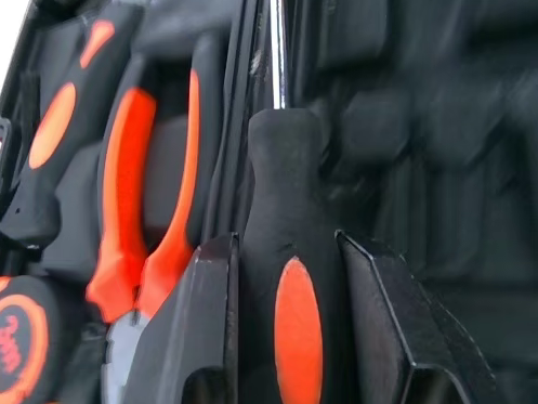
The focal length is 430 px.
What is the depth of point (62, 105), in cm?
18.0
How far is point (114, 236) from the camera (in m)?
0.146
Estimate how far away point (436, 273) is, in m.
0.101
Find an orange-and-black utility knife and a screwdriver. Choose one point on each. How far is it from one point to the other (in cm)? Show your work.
Orange-and-black utility knife: at (74, 120), depth ≈ 17.4 cm
Screwdriver: at (298, 374), depth ≈ 7.5 cm
Difference across the image ≈ 10.6 cm
Depth difference = 17.4 - 7.5 = 9.9 cm
Total distance = √(difference across the image² + depth difference²) = √(10.6² + 9.9²) = 14.5 cm
